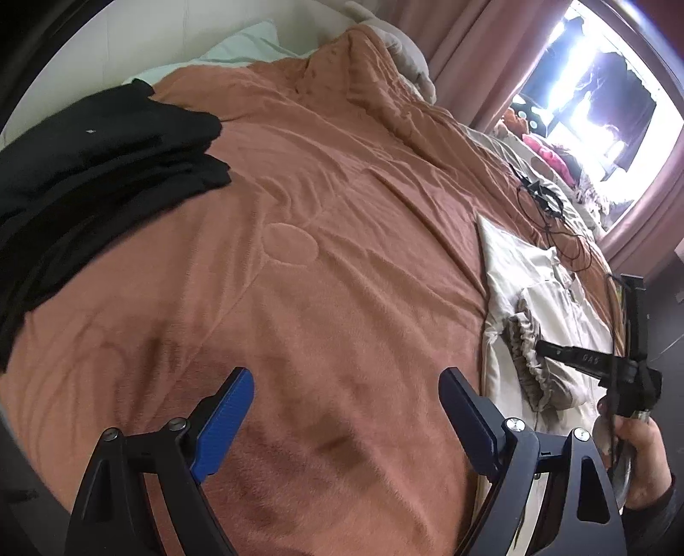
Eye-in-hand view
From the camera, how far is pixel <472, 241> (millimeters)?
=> From the viewpoint of this photo, pixel <472, 241> is 402 mm away.
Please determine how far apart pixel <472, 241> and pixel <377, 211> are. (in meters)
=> Pixel <472, 241> and pixel <377, 211> sit about 0.192 m from each other.
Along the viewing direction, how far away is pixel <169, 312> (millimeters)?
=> Pixel <169, 312> lies at roughly 150 mm from the camera.
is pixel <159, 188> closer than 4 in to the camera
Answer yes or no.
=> No
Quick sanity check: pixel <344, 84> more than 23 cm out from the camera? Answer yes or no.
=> Yes
